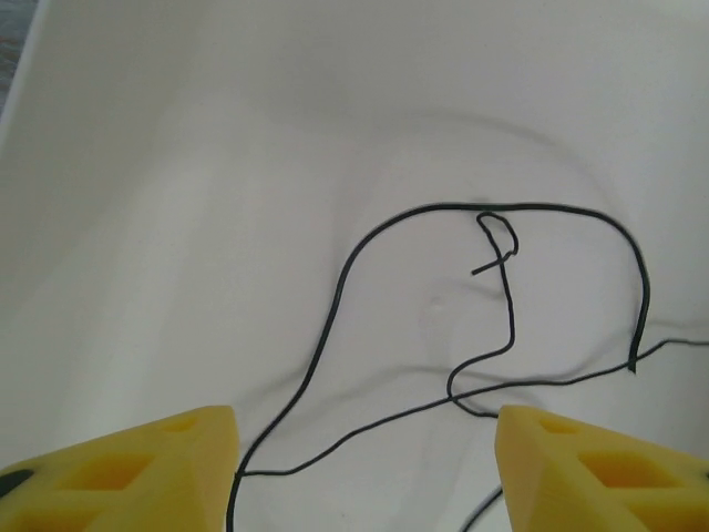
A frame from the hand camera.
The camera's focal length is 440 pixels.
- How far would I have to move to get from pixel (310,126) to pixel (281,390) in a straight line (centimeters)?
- 10.5 cm
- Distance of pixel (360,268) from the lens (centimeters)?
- 17.4 cm
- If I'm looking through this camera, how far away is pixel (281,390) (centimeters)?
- 17.3 cm
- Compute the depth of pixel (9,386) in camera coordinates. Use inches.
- 6.3 in
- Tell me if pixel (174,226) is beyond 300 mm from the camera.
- no
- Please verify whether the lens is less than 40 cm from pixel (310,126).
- yes
